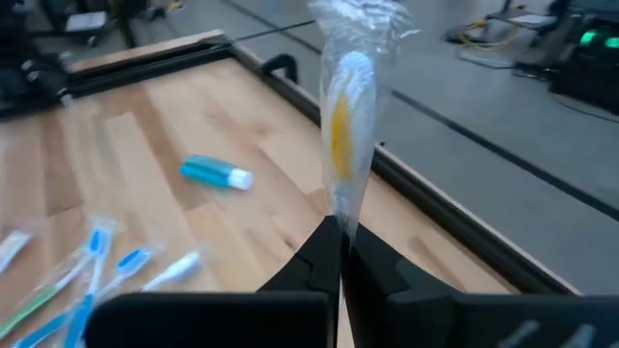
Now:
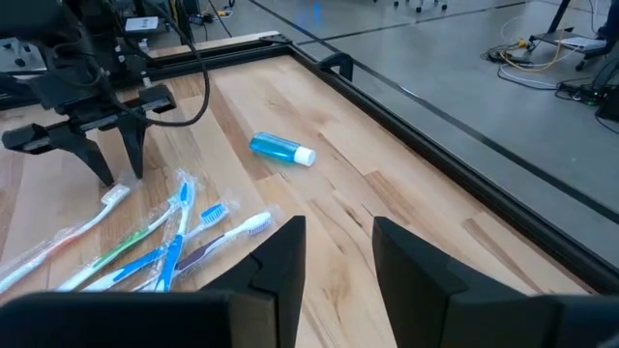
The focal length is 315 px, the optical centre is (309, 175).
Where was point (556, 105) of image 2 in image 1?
[514, 84]
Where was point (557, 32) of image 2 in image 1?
[510, 10]
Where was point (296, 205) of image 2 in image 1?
[229, 239]
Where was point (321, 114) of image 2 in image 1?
[262, 126]
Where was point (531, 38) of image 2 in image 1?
[487, 17]
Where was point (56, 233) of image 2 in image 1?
out of view
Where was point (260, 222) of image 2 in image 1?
[186, 266]
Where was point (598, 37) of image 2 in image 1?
[548, 13]
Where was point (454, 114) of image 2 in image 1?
[417, 99]
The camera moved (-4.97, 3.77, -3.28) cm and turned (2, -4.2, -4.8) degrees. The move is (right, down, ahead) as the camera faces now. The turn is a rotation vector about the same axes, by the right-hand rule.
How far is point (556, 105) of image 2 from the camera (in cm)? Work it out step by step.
Same point in image 1: (514, 84)
Lens distortion: small
Without the rotation = (514, 84) rotated by (-2, 4.2, 4.8) degrees = (553, 110)
Parallax in y = 110 - 105 = 5 px, too small to triangulate
Depth by eye ≈ 229.6 cm
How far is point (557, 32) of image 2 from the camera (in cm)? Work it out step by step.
Same point in image 1: (510, 10)
Lens distortion: small
Without the rotation = (510, 10) rotated by (-2, 4.2, 4.8) degrees = (554, 34)
Parallax in x = 554 - 557 = -3 px, too small to triangulate
Depth by eye ≈ 305.2 cm
